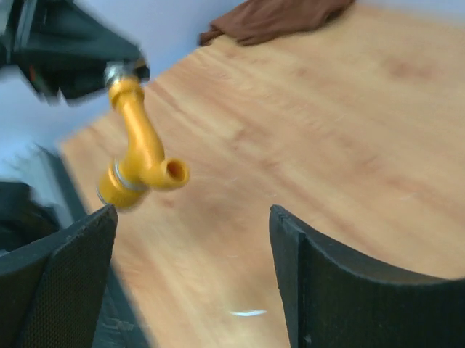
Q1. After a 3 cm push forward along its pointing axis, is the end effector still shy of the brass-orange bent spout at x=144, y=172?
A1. yes

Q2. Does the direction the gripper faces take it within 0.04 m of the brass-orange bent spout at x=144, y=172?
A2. no

